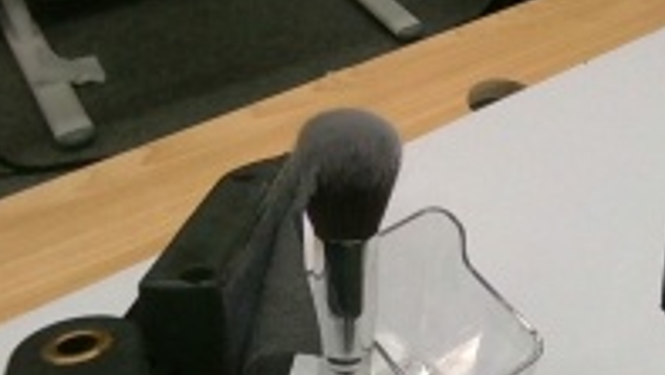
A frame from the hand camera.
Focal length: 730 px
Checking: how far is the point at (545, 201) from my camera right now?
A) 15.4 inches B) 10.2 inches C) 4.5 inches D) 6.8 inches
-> A
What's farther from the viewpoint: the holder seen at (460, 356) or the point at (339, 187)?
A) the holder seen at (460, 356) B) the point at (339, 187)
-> A
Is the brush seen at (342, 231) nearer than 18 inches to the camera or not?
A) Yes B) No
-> A
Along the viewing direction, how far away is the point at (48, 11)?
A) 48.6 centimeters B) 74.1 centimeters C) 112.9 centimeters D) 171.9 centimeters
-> D
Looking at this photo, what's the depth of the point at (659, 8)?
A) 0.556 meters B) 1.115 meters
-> A
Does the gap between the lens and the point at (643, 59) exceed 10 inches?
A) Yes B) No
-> A
